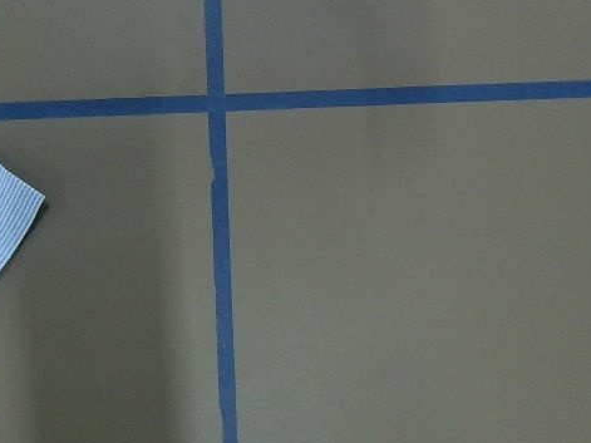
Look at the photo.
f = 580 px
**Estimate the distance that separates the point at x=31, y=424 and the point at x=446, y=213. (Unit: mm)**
274mm

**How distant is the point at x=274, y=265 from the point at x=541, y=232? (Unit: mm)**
159mm

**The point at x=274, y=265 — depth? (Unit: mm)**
341mm

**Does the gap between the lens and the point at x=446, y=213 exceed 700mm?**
no

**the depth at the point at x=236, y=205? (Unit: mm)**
337mm

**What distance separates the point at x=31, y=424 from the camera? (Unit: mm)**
338mm

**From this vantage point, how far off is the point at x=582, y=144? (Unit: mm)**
347mm

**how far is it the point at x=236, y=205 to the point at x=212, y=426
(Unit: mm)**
132mm

